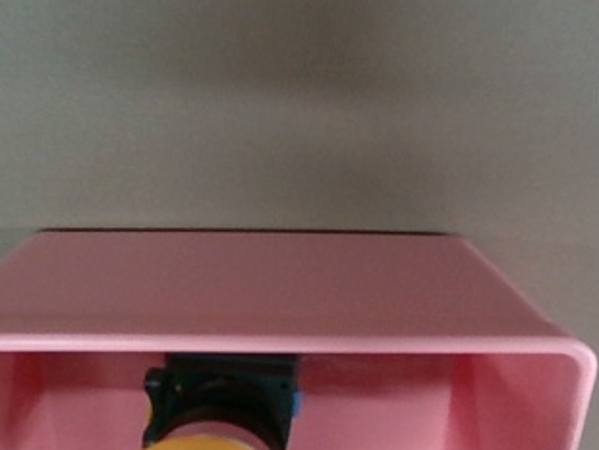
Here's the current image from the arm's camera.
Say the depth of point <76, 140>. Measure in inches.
7.9 in.

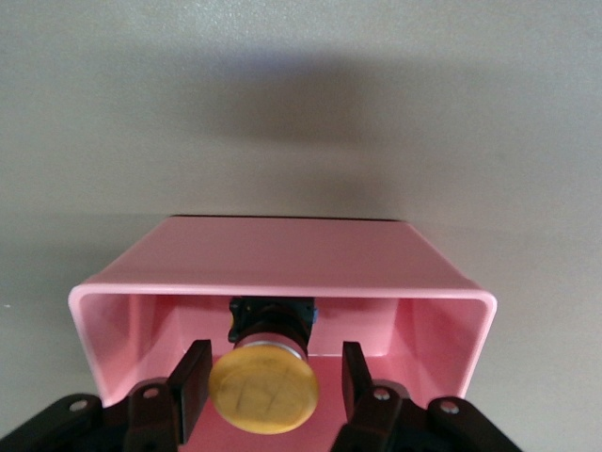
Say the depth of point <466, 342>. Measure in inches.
5.4 in.

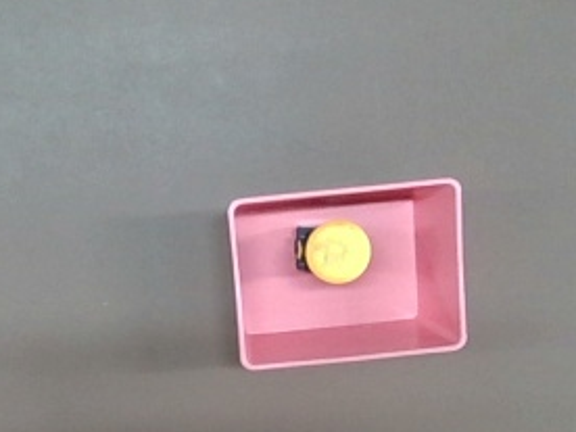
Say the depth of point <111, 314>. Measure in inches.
22.1 in.

